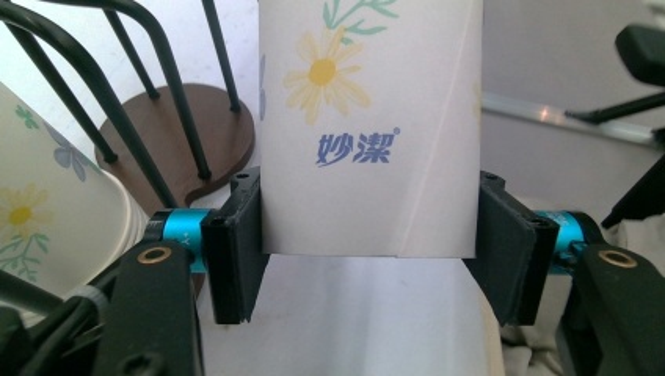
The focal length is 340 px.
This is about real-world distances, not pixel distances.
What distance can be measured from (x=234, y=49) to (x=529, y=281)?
0.324 metres

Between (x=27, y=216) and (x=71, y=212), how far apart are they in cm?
1.4

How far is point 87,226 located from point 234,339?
92 mm

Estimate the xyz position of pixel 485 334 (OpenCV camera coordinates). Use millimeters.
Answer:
(85, 82, 189)

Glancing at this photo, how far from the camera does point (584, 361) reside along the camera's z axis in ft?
0.206

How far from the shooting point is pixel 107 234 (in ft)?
0.452

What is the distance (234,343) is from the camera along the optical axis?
0.579ft

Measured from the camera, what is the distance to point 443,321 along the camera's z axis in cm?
19.2

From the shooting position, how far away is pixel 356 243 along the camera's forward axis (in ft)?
0.262

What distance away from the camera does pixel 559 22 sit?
1680 millimetres

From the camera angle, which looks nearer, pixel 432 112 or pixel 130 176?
pixel 432 112

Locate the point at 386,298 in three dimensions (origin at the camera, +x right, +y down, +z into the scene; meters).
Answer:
(0.031, 0.064, 0.197)

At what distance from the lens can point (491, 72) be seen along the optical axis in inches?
54.99

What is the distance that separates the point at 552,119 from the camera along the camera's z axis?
1259mm

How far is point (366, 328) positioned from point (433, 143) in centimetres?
14.9

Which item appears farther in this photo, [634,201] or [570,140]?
[570,140]

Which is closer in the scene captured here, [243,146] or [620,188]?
[243,146]

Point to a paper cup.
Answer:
(369, 126)
